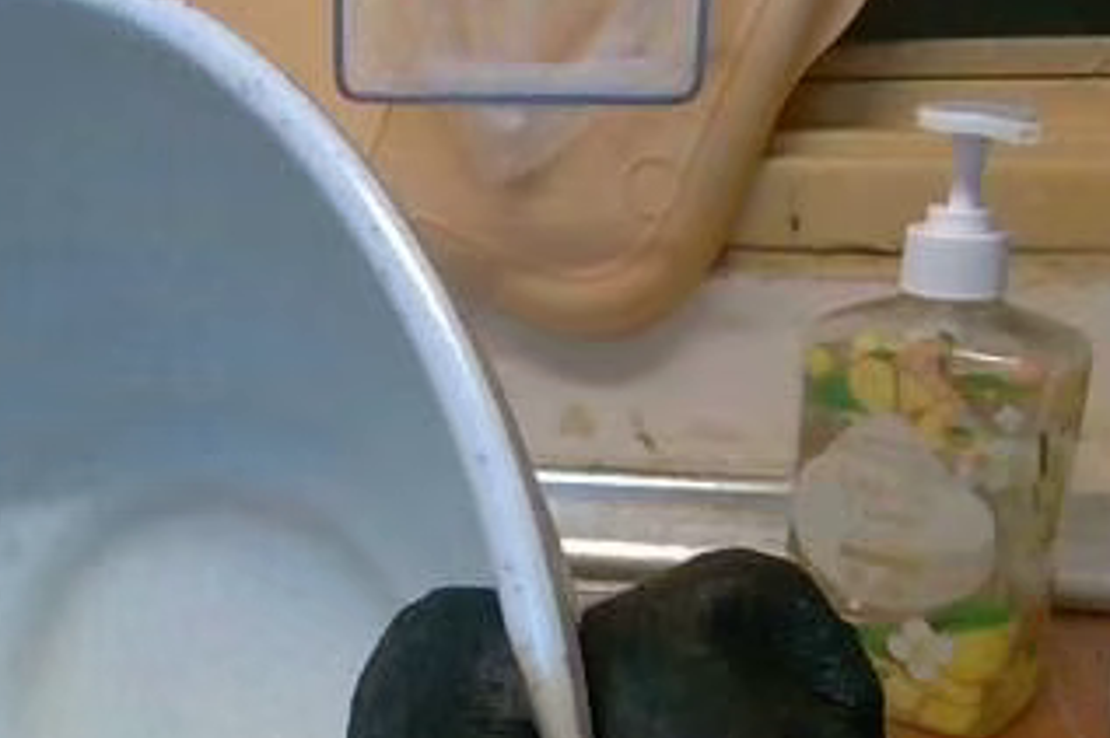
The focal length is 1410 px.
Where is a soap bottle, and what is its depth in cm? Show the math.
Pixel: (943, 407)
Edges: (803, 392), (1072, 436)
Size in the image = √((1072 − 803)² + (436 − 392)²) = 273 px
Physical size ≈ 7.6 cm
Distance from the camera = focal length × physical size ÷ size in the image = 1410 × 7.6 ÷ 273 = 39.3 cm
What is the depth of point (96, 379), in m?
0.161
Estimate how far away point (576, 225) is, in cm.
51.3
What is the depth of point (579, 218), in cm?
51.2
